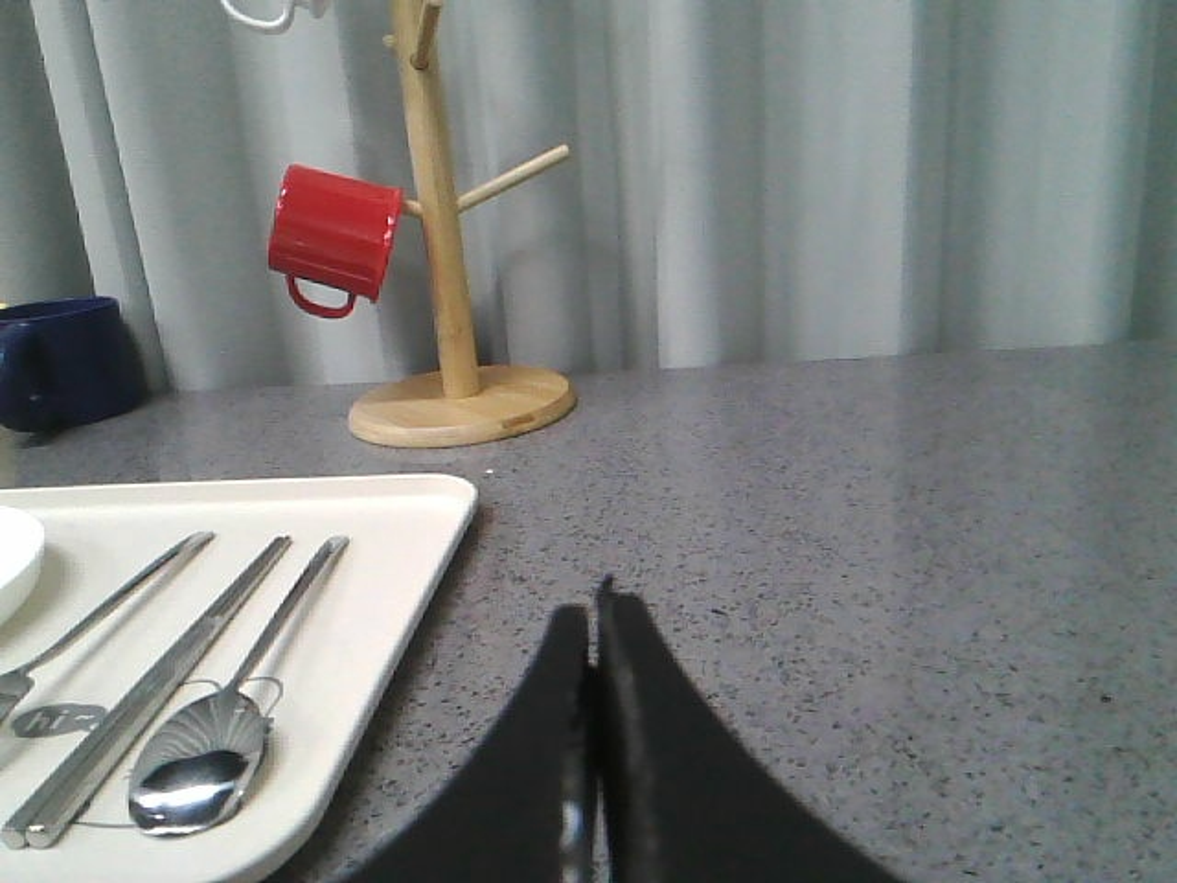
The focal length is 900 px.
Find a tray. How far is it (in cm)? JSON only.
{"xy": [333, 661], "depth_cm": 32.8}
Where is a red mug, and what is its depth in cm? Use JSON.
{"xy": [333, 229], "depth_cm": 52.2}
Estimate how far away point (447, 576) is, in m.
0.385
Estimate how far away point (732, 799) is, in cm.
7.1
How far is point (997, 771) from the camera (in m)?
0.252
